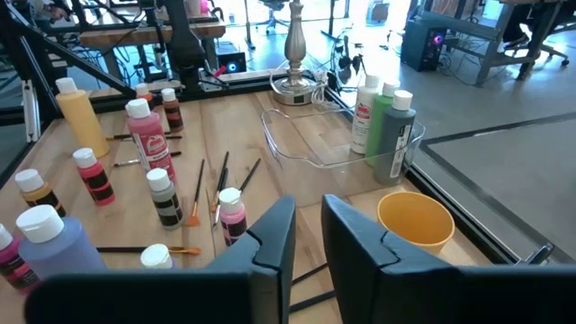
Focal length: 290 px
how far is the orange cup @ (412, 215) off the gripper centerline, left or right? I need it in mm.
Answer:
right: 144 mm
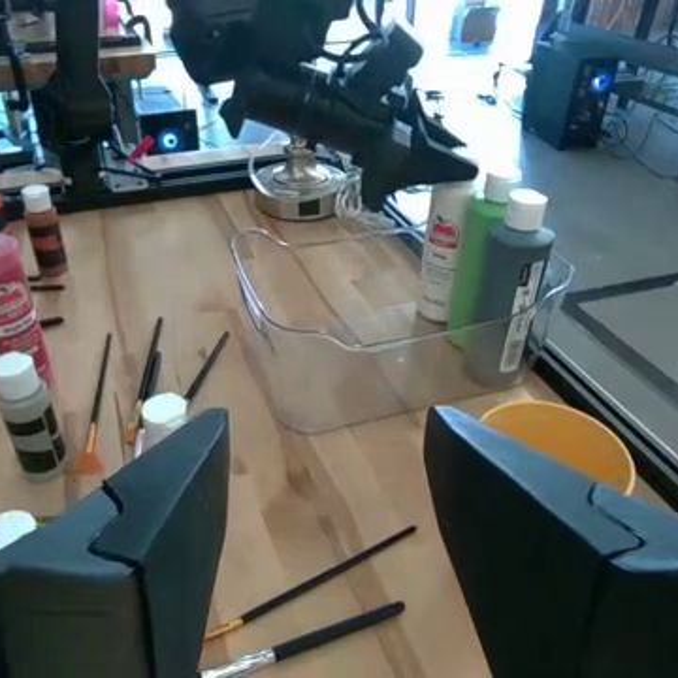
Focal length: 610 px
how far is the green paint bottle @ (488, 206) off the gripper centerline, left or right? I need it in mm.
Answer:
right: 153 mm
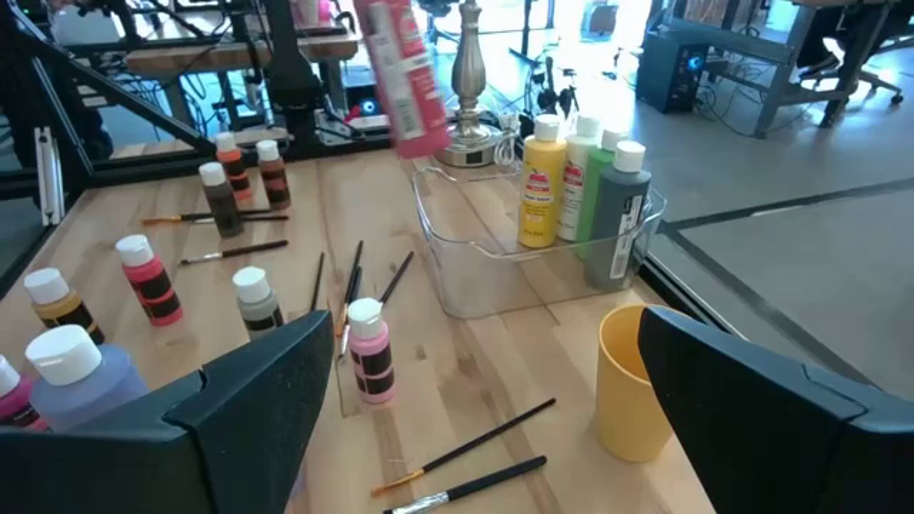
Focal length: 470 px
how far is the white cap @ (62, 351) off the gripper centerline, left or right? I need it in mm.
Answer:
left: 222 mm
